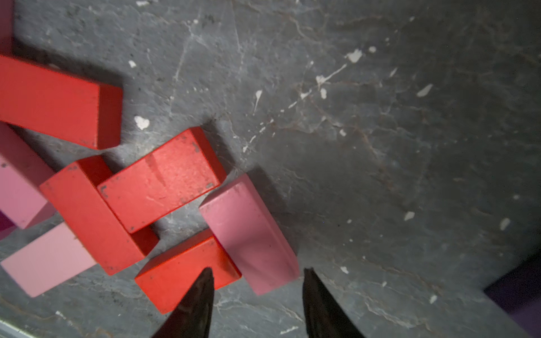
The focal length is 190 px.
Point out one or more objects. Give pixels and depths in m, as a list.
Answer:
- pink block (248, 231): 0.098 m

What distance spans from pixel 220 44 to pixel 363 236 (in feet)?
0.407

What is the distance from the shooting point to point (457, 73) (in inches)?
3.44

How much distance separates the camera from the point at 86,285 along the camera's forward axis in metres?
0.136

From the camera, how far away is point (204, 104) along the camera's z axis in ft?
0.327

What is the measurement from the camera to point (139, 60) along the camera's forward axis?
0.096 m

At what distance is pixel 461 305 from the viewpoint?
11.8 centimetres

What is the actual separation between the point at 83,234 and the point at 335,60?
0.160m

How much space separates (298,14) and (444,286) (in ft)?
0.546

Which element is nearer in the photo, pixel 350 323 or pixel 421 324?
pixel 350 323

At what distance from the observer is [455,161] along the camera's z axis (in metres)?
0.097

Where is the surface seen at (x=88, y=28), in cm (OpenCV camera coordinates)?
(-8.5, -6.5, 9.4)

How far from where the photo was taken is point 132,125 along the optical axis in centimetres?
10.5

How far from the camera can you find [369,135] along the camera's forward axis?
0.319ft

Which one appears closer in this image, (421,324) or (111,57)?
(111,57)

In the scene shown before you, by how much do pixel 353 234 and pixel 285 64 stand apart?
9.6 centimetres

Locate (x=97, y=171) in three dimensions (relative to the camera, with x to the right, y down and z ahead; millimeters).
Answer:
(-91, 1, 105)

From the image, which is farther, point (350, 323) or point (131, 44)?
point (131, 44)
